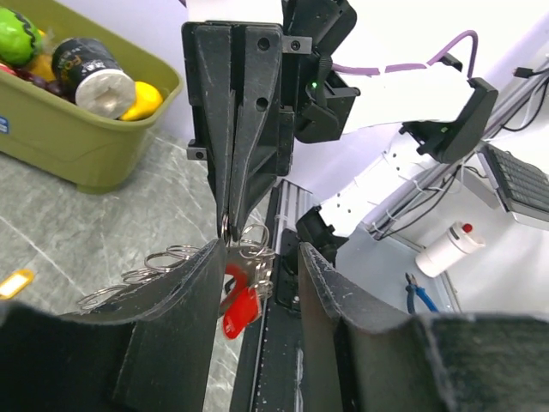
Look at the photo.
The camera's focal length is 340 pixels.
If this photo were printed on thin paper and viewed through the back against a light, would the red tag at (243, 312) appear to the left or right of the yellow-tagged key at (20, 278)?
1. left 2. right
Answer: 1. left
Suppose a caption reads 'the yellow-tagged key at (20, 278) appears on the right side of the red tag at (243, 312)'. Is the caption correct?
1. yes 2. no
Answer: 2. no
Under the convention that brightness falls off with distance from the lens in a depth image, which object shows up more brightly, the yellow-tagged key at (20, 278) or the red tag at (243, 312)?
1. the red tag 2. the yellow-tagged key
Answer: 1. the red tag
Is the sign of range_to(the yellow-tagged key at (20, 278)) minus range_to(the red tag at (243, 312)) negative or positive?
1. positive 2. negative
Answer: 1. positive
